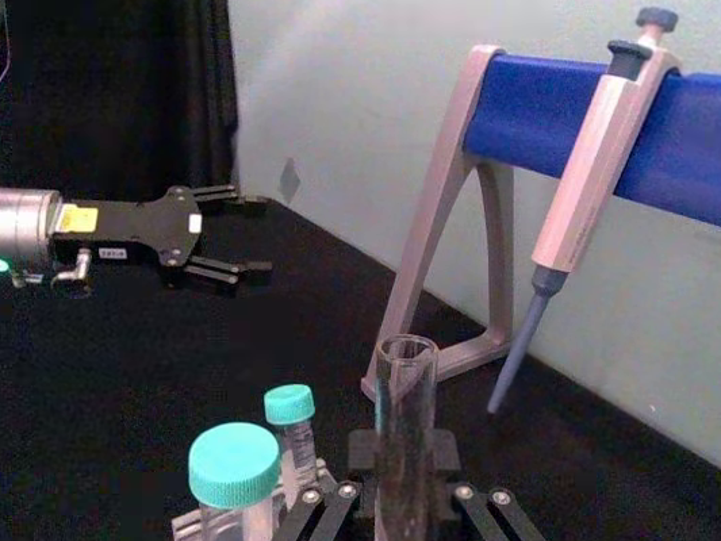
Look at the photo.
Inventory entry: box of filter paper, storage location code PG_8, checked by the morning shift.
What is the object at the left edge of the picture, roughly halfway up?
A robotic arm with a gripper
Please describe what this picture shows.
The picture shows a black work surface with a clear glass tube held in a gripper, two teal-capped containers, a pipette hanging on a stand and a robotic arm at the left.
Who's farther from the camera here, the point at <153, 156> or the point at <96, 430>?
The point at <153, 156>
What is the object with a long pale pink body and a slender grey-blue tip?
A pipette
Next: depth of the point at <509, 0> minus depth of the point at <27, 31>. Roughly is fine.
Approx. -14 in
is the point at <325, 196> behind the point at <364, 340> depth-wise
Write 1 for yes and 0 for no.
1
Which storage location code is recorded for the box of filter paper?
The recorded storage location code is PG_8.
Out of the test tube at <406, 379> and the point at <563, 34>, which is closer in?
The test tube at <406, 379>
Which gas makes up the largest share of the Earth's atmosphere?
Nitrogen makes up the largest share of the Earth's atmosphere.
